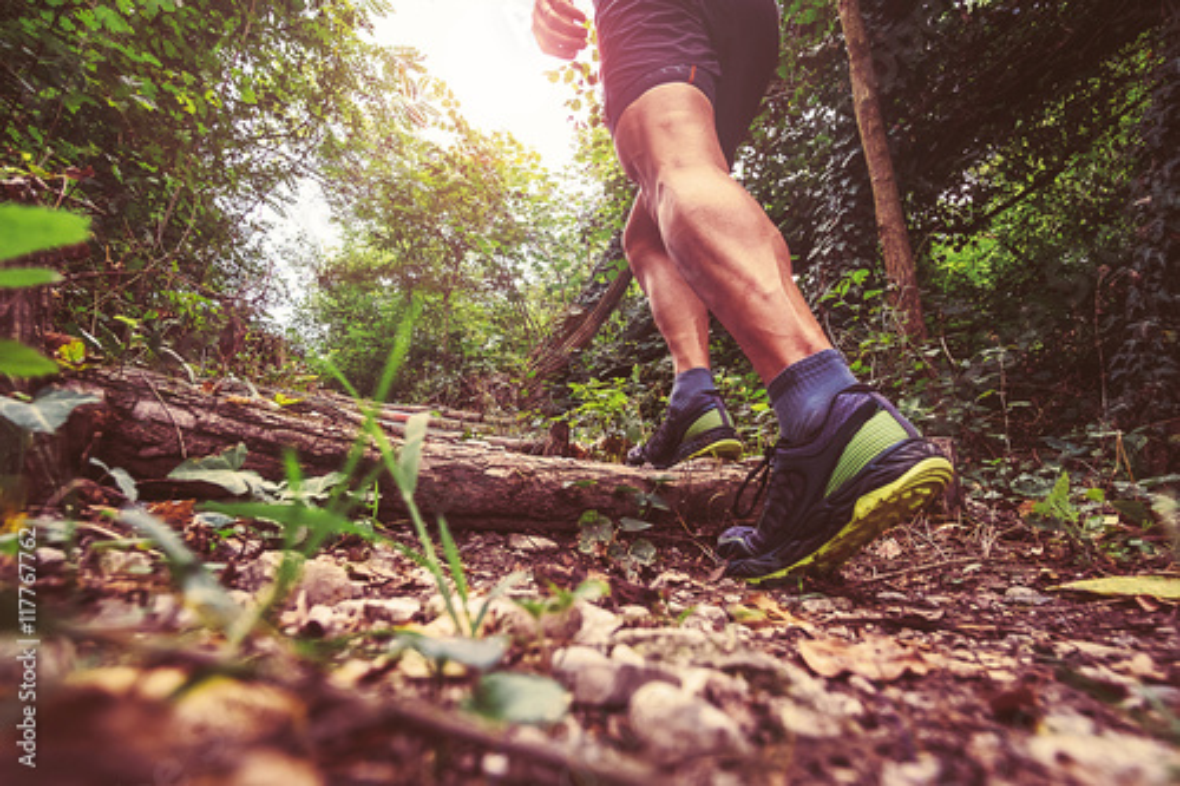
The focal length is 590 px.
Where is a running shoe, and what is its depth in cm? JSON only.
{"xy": [836, 489], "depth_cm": 65.5}
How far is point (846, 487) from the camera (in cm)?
64.7
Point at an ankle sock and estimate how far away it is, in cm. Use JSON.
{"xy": [808, 393], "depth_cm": 68.3}
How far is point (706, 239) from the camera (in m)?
0.736
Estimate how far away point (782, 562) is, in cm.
69.3
